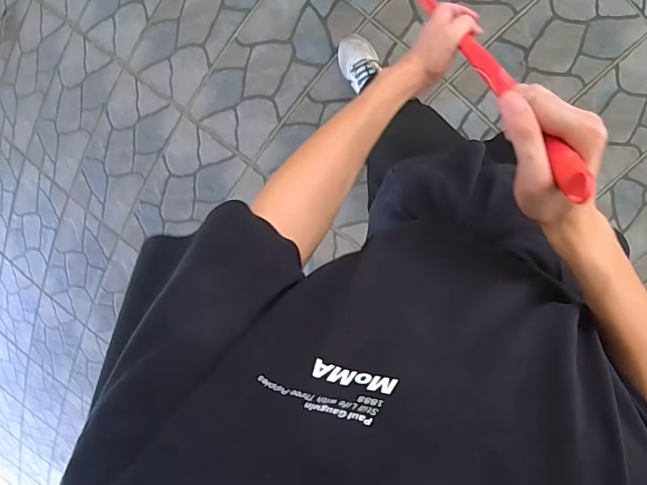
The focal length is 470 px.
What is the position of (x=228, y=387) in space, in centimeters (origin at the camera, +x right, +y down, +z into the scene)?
(-5.0, 7.1, 22.8)

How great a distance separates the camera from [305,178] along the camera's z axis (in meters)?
0.397

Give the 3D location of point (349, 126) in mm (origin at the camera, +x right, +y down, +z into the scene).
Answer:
(20, -106, 426)

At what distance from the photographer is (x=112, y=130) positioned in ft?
5.166

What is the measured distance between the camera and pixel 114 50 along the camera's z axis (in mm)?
1425

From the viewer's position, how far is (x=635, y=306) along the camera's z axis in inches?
12.34

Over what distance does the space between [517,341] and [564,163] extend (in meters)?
0.121

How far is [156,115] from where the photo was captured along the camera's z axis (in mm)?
1536

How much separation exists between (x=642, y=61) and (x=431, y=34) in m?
1.111

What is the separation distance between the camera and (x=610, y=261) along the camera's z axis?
316 mm

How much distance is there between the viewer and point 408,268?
0.352 meters

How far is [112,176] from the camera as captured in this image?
1667mm

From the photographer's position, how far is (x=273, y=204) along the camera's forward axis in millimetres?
388

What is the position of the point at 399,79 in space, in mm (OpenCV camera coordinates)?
(71, -169, 463)
